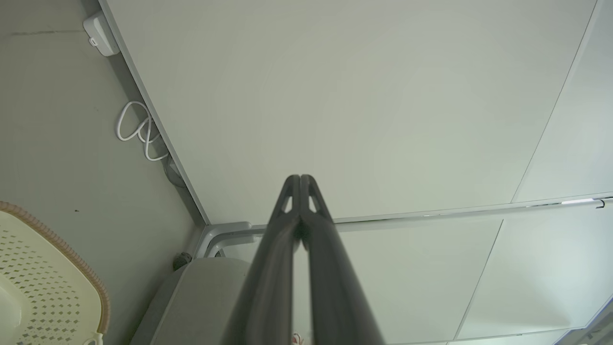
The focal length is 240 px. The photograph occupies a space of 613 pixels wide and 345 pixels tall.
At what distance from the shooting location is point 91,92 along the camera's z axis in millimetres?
562

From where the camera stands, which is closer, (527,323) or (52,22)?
(52,22)

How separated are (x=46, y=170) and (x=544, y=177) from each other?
1.397 meters

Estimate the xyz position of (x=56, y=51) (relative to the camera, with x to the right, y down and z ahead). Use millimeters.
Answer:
(-549, -248, 481)

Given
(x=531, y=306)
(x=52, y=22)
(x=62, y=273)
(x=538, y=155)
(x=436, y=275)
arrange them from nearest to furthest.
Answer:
1. (x=62, y=273)
2. (x=52, y=22)
3. (x=538, y=155)
4. (x=436, y=275)
5. (x=531, y=306)

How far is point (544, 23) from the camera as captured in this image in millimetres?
549

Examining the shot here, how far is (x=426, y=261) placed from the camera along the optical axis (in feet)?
3.390

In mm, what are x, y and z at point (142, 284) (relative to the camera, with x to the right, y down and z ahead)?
(-470, 344, 653)

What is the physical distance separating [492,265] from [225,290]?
1142 millimetres

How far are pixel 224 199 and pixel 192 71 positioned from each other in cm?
44.8

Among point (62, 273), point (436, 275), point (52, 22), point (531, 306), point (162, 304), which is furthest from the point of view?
point (531, 306)

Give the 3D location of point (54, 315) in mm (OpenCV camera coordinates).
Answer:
(-431, 258, 369)

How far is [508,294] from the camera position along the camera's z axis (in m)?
1.153

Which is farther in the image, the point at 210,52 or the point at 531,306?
the point at 531,306

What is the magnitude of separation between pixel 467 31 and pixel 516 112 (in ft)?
0.989

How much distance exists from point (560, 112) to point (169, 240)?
4.281 ft

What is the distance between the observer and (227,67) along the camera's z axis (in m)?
0.617

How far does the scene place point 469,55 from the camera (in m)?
0.595

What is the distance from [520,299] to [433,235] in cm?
79.0

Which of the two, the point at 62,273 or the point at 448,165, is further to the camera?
the point at 448,165

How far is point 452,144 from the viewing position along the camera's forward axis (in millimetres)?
731

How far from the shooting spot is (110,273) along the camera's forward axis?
561 millimetres

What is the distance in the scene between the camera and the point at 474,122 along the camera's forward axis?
2.265 ft
